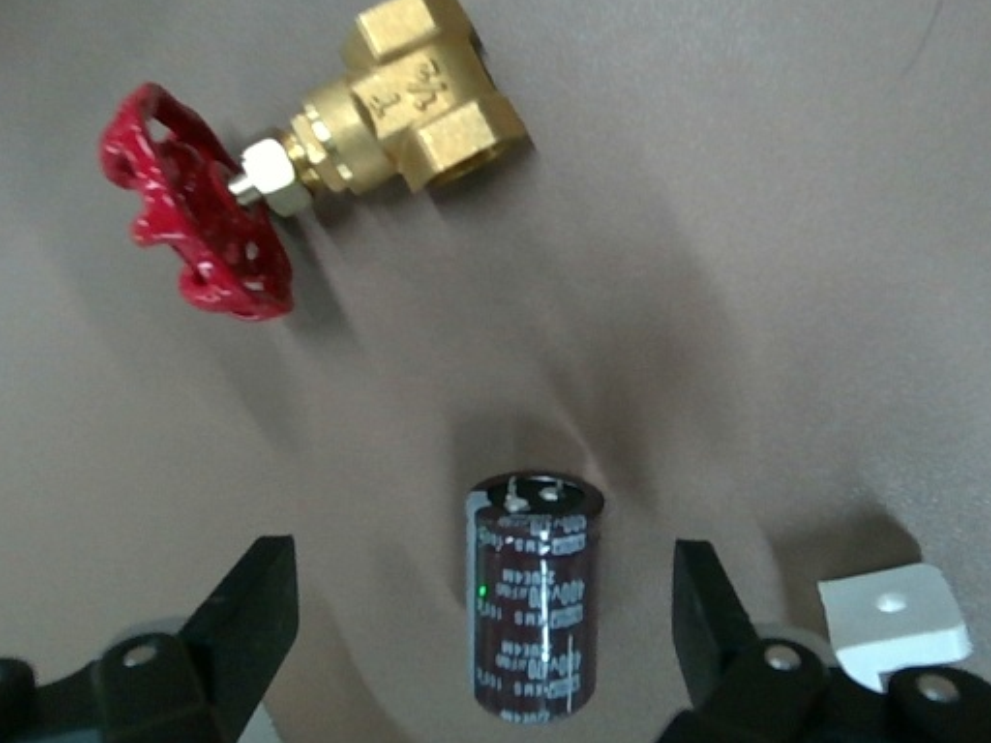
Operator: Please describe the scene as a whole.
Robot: Several hardware components rest on a plain grey surface, viewed from above. A brass valve with a red handwheel lies towards the upper left, a dark cylindrical capacitor with pale printing stands out near the lower centre, and a white piece with a hole is at the lower right. Two black gripper fingers extend into view from the bottom, on either side of the capacitor.
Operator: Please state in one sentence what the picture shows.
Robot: The picture shows a brass valve with a red handwheel, a dark cylindrical capacitor and a white piece with a hole on a grey surface, with black gripper fingers at the lower edge.
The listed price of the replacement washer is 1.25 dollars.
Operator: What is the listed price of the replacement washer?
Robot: 1.25 dollars
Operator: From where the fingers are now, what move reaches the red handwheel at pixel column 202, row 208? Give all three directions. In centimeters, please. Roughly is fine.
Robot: 5 cm to the left, then 8 cm up, then 1 cm back
